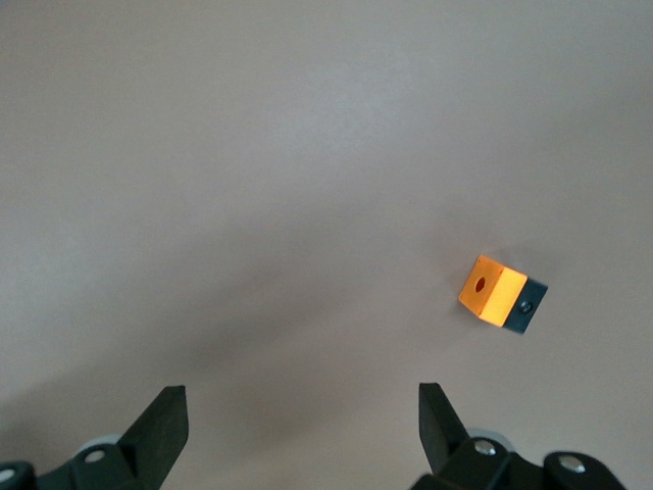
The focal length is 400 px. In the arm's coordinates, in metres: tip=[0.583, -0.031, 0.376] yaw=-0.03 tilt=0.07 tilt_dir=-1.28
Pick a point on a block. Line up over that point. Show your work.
Block: at (497, 293)
Going straight down, the gripper lands at: (311, 240)
Error right in the image ≈ 0.227 m
Error up in the image ≈ -0.059 m
Image right, in the arm's axes = (cos(yaw), sin(yaw)) = (cos(-0.03), sin(-0.03)) = (1.000, -0.030)
Image up, in the arm's axes = (-sin(yaw), cos(yaw)) = (0.030, 1.000)
Move = error right * image right + error up * image up = 0.227 * (1.000, -0.030) + (-0.059) * (0.030, 1.000) = (0.225, -0.066) m
Target = tip + move = (0.583, -0.031) + (0.225, -0.066) = (0.808, -0.097) m
Distance to move = sqrt(0.225^2 + (-0.066)^2) = 0.234 m
Lined up already (within 0.02 m)? 0.234 >= 0.02, so no
